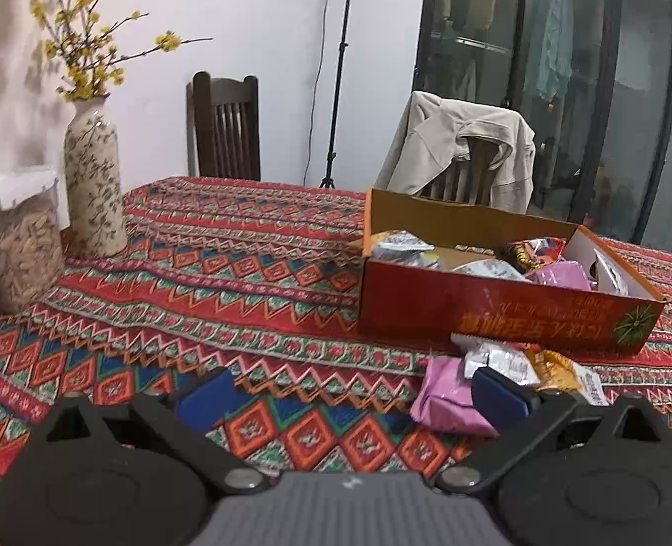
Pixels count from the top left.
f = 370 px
The camera depth at pixel <480, 202> is 132 cm.
Seen from the camera, pixel <290, 363> lies at a depth of 27 cm.
Along the camera's viewing axis, pixel <458, 381> is 24 cm out.
Along the optical axis, pixel <345, 3> is offset behind pixel <513, 142> by 28 cm.
The camera is separated from pixel <554, 318> by 29 cm.
The distance from the camera to pixel <557, 480> comes out to 5 cm.
